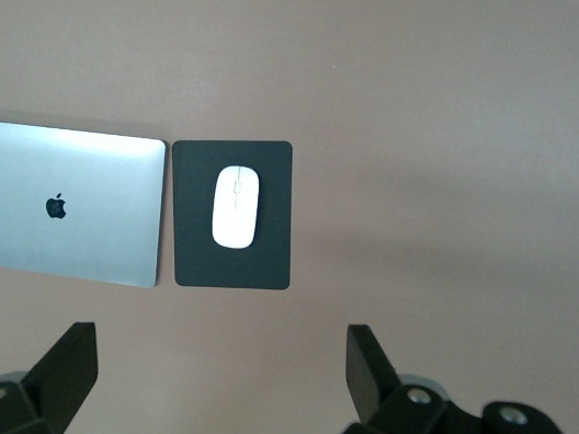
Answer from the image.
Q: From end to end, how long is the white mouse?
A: 0.112 m
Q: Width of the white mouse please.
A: 0.057 m
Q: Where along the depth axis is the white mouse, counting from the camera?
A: 0.565 m
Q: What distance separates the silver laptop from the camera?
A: 0.596 m
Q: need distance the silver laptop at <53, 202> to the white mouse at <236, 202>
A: 0.261 m
